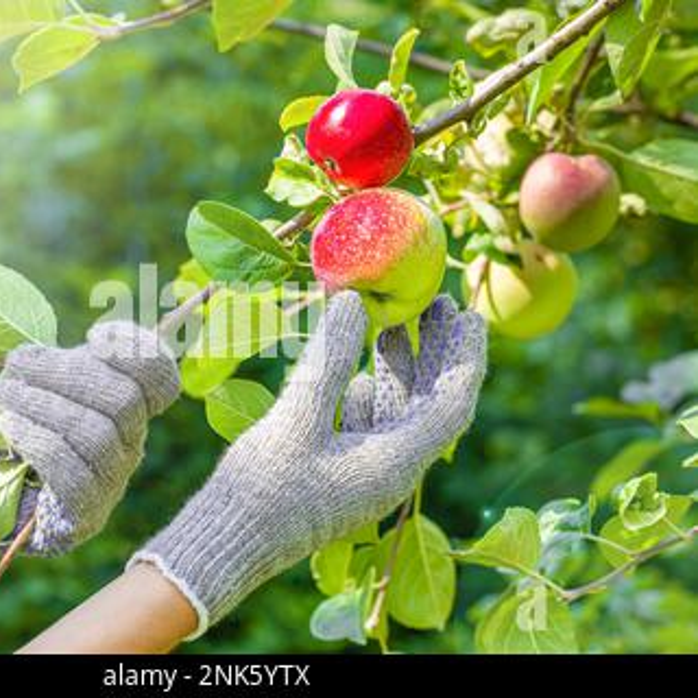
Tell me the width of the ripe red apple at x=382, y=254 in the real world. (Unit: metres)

0.066 metres

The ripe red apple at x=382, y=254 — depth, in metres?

1.039 metres

